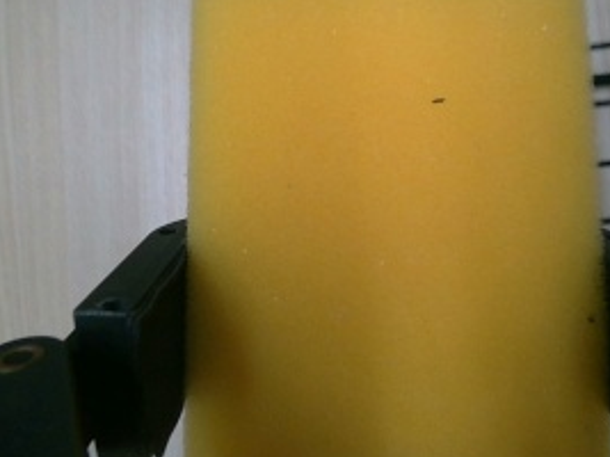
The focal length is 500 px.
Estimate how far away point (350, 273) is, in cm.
7.8
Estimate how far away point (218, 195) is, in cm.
8.0
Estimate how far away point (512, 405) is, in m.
0.077
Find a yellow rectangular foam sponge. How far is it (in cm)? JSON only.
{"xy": [398, 341], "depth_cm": 7.8}
